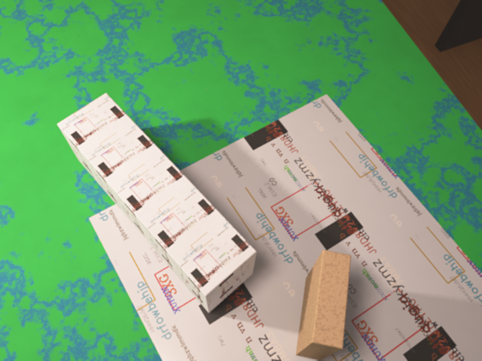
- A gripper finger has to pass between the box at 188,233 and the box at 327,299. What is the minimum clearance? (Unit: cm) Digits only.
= 6.0
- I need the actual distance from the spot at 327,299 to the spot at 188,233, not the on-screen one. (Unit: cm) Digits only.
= 14.7
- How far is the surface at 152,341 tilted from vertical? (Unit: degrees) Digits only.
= 86
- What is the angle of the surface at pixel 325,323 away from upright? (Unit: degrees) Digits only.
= 90
